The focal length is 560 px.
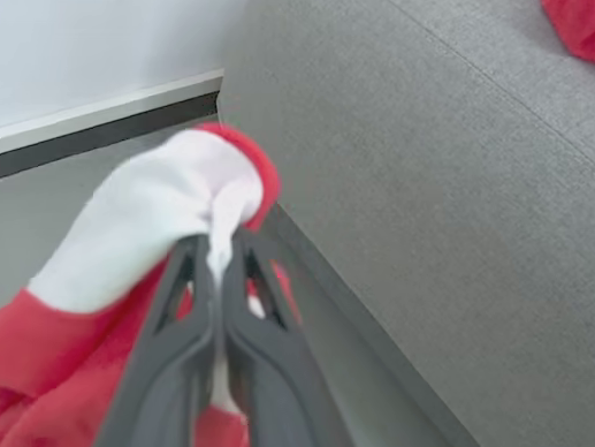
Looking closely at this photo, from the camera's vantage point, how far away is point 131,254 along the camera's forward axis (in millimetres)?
102

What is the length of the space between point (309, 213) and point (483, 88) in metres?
0.20

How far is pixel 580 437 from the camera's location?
16.06 inches

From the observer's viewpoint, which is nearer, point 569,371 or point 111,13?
point 569,371

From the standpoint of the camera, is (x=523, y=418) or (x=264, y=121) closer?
(x=523, y=418)

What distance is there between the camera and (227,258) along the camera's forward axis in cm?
9.8

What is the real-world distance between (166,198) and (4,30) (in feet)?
1.64

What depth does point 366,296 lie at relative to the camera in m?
0.52

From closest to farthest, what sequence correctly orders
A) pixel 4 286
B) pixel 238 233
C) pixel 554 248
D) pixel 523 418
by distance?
pixel 238 233
pixel 554 248
pixel 523 418
pixel 4 286

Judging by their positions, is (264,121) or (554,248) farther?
(264,121)

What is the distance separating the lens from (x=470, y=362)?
0.46 metres

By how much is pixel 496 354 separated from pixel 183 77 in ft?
1.61

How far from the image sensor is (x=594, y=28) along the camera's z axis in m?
0.39

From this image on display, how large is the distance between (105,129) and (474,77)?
449 millimetres

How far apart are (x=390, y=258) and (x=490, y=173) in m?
0.11

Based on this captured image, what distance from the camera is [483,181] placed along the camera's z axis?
15.88 inches

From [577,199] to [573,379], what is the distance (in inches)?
4.63

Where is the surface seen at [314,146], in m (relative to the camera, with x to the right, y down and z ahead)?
(0.014, -0.068, 0.501)

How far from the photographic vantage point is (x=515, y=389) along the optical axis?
433 mm

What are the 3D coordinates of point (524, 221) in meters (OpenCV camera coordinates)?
(0.145, -0.002, 0.392)

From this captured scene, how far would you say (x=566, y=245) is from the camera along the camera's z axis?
1.246 ft

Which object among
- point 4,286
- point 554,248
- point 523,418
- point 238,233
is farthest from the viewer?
point 4,286

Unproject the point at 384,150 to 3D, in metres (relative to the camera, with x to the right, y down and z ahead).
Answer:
(0.065, -0.057, 0.447)
